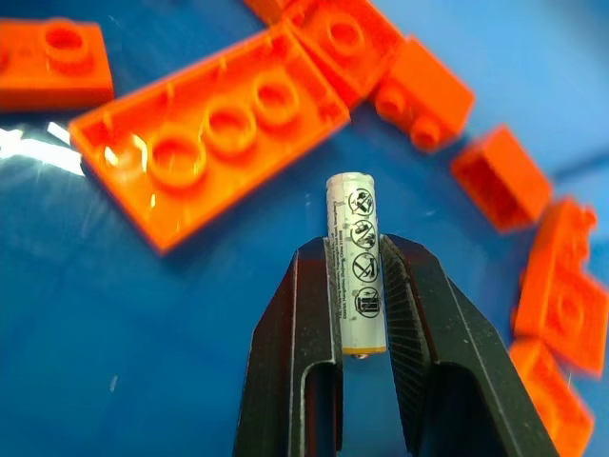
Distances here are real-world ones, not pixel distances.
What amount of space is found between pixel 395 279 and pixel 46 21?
0.370 ft

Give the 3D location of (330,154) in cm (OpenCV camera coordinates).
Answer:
(1.0, -2.5, 12.7)

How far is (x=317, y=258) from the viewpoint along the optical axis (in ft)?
0.291

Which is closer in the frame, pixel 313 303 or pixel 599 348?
pixel 313 303

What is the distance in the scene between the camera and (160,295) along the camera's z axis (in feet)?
0.308

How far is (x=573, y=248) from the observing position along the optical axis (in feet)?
0.469

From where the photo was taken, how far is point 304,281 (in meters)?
0.077

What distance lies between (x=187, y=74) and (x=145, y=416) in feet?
0.282

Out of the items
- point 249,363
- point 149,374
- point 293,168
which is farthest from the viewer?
point 293,168

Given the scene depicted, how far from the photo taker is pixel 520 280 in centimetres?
14.9

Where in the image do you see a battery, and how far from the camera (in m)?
[354, 262], 0.099 m

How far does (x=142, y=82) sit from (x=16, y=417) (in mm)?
86

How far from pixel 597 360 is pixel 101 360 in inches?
6.27

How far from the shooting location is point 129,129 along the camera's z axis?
0.095 meters

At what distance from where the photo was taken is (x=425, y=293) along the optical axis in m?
0.069

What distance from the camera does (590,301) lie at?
138 millimetres

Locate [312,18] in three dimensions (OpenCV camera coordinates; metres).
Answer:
(0.004, -0.068, 0.122)

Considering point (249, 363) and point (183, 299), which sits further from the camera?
point (183, 299)
